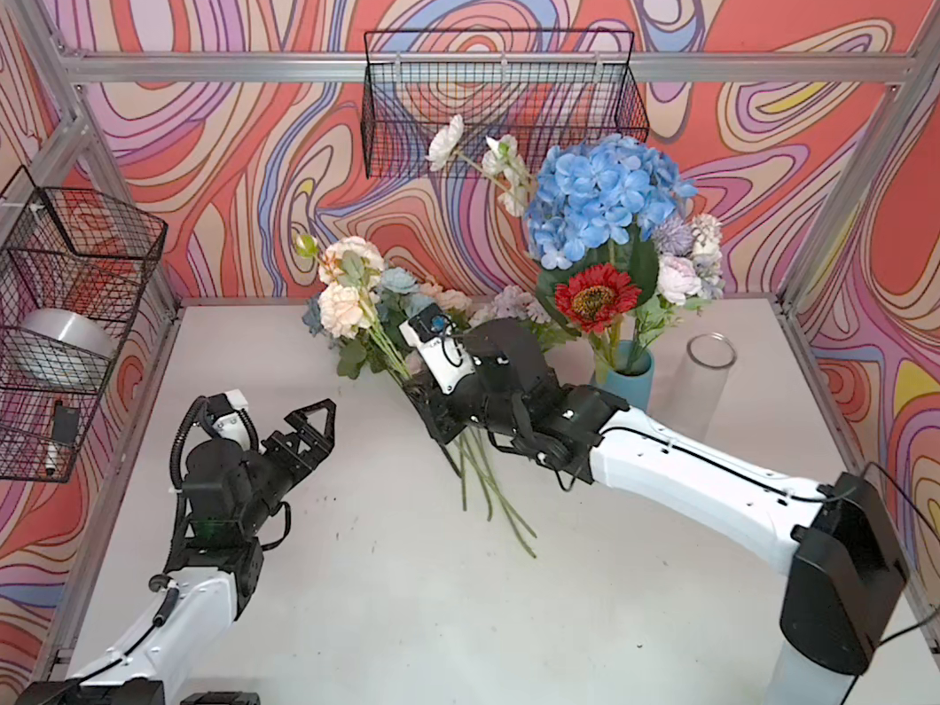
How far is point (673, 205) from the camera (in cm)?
68.4
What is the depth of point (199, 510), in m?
0.649
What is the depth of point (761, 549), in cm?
50.0
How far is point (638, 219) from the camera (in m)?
0.662
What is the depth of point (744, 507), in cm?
49.7
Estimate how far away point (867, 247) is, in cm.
106.7
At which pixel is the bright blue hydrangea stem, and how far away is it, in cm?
(595, 190), 67.3 cm
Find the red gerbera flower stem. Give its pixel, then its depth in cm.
(597, 300), 76.6 cm
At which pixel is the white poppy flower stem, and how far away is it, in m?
(499, 163), 0.806 m
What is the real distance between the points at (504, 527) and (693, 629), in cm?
28.2
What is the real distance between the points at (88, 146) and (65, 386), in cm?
42.0
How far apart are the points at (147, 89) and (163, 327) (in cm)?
45.6
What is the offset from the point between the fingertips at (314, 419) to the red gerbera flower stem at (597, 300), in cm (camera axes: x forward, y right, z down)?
-9.1, 35.3, -14.9
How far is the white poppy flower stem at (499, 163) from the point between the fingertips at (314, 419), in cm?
40.5
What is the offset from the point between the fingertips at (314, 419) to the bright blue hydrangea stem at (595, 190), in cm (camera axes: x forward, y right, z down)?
-18.4, 33.0, -25.4
